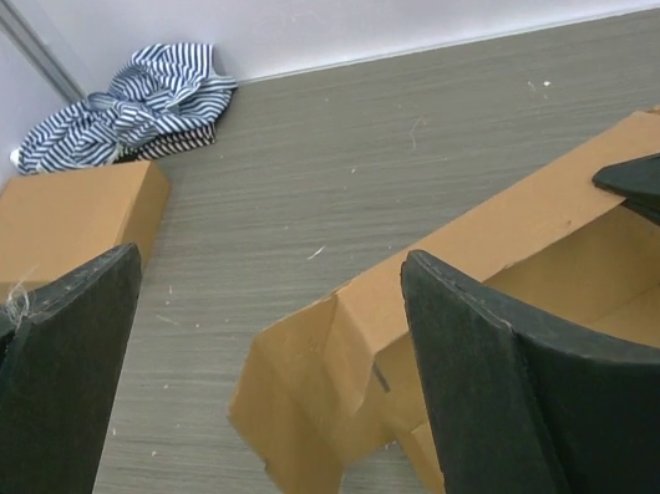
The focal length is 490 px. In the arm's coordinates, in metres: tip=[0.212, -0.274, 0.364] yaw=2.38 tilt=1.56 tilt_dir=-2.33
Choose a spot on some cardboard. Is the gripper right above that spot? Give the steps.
Cardboard: pixel (329, 391)
Spot straight below the gripper: (386, 466)
Offset right in the image ≈ -0.030 m
Offset up in the image ≈ 0.038 m
Image right, in the arm's axes = (cos(yaw), sin(yaw)) = (cos(2.38), sin(2.38)) = (-0.724, 0.690)
Image up, in the arm's axes = (-sin(yaw), cos(yaw)) = (-0.690, -0.724)
Move = offset right · image right + offset up · image up = -0.030 · (-0.724, 0.690) + 0.038 · (-0.690, -0.724) = (-0.004, -0.048) m
Goal = tip + move = (0.212, -0.274) + (-0.004, -0.048) = (0.208, -0.322) m
Length of the move = √((-0.004)² + (-0.048)²) = 0.048 m
Lined up (within 0.02 m)? 0.048 ≥ 0.02, so no
